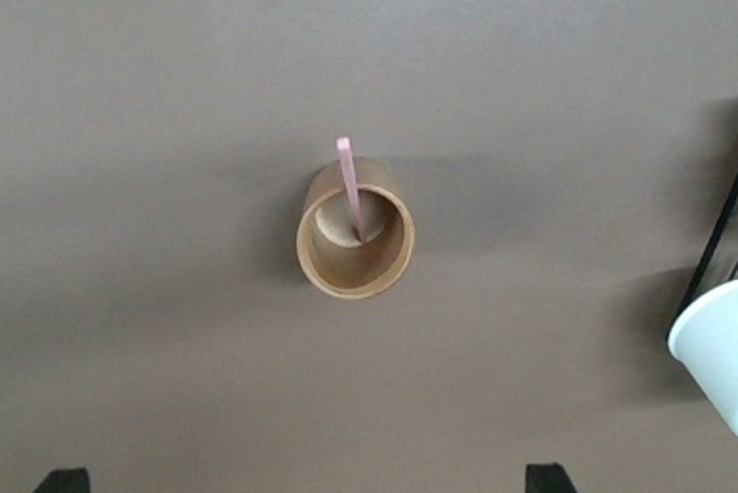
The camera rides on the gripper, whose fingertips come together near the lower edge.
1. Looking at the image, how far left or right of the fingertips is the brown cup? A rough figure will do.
Maybe 6 millimeters right.
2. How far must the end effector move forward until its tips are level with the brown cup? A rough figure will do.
396 millimeters ahead.
